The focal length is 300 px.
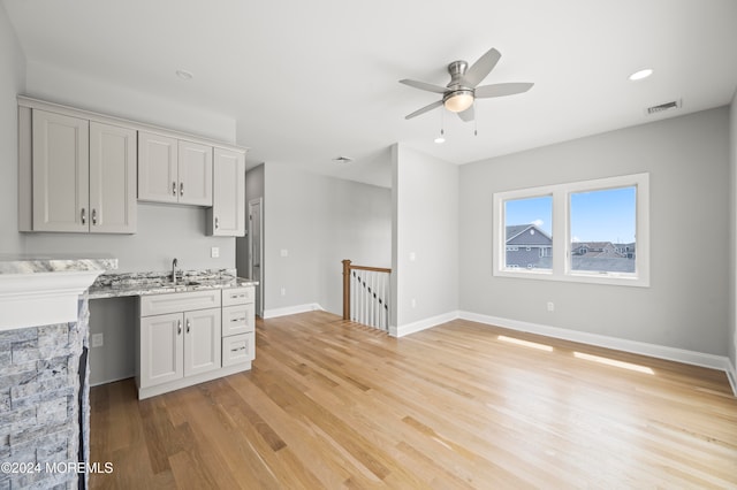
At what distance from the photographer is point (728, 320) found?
3.08 meters

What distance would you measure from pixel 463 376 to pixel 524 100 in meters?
2.82

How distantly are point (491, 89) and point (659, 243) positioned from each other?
2.98 meters

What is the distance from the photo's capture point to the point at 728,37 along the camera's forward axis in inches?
81.7

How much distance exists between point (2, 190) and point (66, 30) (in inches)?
45.2

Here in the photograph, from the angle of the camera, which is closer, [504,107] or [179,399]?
[179,399]

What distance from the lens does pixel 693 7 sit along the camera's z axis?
5.99 ft

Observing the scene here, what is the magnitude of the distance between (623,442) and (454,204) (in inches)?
154

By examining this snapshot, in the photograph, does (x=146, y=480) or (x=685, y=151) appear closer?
(x=146, y=480)

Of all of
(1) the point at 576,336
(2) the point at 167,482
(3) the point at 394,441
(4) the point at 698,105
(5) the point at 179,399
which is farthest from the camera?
(1) the point at 576,336

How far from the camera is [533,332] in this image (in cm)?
442

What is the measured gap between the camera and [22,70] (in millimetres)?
2268

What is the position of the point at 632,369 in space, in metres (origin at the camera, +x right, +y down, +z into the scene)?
(2.77, 1.31, 3.14)

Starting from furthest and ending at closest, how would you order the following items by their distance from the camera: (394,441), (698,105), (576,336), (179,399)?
(576,336), (698,105), (179,399), (394,441)

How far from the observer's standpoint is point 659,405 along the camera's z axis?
2.45m

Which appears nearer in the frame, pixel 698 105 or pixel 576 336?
pixel 698 105

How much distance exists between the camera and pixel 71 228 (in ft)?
7.90

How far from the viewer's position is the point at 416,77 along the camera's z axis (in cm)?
259

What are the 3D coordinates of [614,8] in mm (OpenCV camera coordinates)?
(1509, -1453, 1839)

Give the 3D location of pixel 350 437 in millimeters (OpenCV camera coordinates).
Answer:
(-121, 1303, 2023)

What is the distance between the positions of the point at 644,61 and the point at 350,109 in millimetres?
2515

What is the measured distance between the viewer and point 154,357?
2533 mm

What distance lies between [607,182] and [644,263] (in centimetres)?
108
